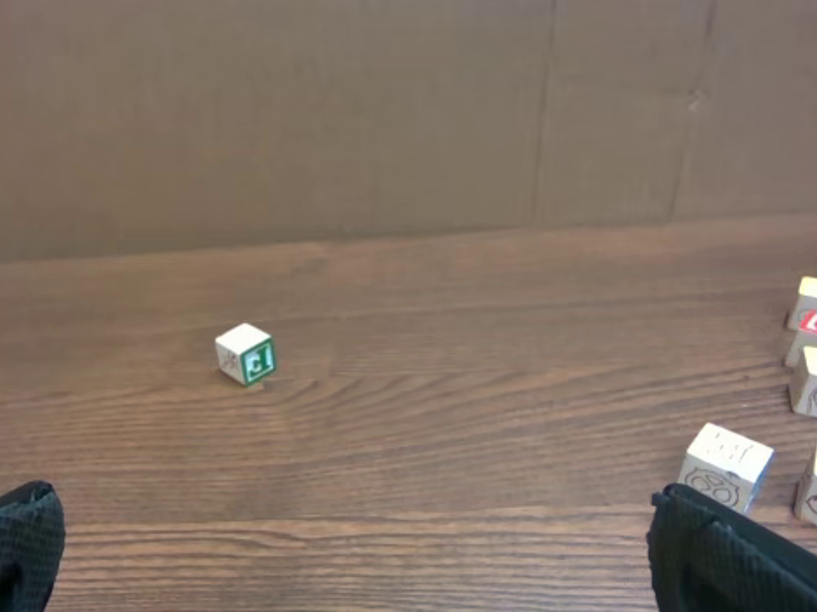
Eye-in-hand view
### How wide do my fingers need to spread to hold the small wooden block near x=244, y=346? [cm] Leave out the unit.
4.0

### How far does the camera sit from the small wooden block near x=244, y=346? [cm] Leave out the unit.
39.0

